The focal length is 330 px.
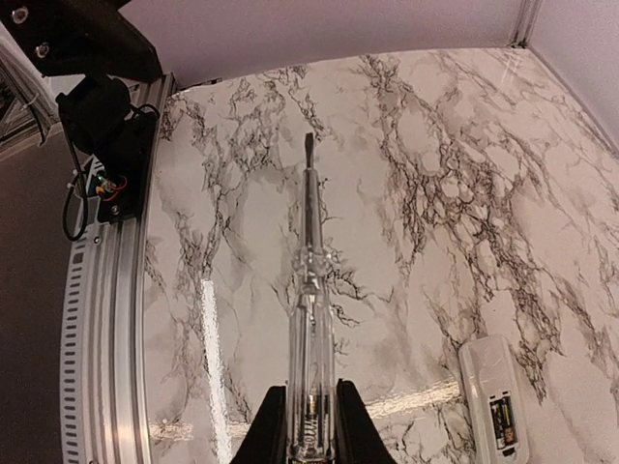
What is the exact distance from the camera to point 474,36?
0.51 metres

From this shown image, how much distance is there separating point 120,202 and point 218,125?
17.5 centimetres

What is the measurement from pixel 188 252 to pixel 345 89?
319 mm

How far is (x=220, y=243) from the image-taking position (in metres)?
0.36

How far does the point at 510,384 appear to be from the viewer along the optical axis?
0.766 feet

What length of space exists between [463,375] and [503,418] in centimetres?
5.6

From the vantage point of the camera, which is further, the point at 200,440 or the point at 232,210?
the point at 232,210

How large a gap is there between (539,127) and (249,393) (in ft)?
1.69

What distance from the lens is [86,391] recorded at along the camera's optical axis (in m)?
0.29

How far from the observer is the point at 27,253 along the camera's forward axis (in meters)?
0.39

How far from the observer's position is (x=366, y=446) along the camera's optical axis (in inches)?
2.40

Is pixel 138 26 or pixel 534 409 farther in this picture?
pixel 138 26

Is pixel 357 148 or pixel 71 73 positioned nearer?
pixel 71 73

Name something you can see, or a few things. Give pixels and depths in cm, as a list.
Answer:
- batteries (500,422): 22.0 cm

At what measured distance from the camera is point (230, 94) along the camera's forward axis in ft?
1.60

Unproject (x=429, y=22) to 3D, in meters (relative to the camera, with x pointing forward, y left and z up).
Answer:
(0.487, -0.229, 0.369)

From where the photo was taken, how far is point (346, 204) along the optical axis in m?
0.36

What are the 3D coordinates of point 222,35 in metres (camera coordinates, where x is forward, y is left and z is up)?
(0.492, 0.134, 0.331)
